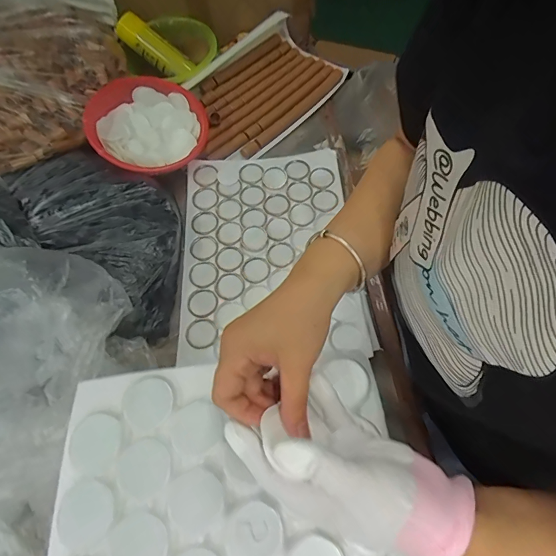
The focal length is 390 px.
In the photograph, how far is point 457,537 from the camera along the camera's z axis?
0.761ft

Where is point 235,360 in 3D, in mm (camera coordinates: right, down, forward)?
(-30, 57, 277)

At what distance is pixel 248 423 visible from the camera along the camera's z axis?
0.923ft

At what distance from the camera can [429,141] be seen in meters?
0.25

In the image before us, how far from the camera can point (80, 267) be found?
1.863 ft

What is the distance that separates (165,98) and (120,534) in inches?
31.38

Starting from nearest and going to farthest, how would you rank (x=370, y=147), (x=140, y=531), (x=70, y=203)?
(x=140, y=531)
(x=70, y=203)
(x=370, y=147)

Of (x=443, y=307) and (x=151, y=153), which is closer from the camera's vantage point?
(x=443, y=307)

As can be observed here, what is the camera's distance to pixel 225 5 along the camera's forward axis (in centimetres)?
93.7

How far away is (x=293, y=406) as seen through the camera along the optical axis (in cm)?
28.2

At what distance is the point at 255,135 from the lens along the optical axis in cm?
87.5

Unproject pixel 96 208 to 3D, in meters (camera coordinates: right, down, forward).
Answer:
(-0.315, -0.121, 0.678)

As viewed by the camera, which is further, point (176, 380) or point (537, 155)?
point (176, 380)

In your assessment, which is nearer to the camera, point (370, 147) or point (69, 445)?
point (69, 445)

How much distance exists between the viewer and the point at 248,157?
85.4 centimetres

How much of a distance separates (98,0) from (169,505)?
0.98 m

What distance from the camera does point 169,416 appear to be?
1.247 feet

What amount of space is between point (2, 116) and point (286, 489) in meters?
0.85

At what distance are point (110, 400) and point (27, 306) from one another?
17.3cm

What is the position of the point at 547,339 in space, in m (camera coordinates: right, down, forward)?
(0.131, 0.030, 0.194)

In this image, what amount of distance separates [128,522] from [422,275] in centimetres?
31.2

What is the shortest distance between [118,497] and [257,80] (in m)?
0.90

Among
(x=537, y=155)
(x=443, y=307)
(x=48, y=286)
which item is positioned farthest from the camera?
(x=48, y=286)
